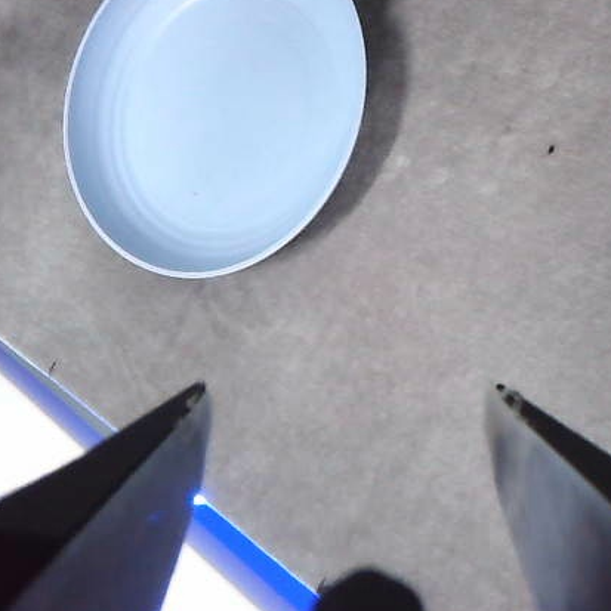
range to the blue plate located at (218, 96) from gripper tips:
30.3 centimeters
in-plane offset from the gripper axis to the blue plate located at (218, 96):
8.3 centimeters to the left, 2.6 centimeters up
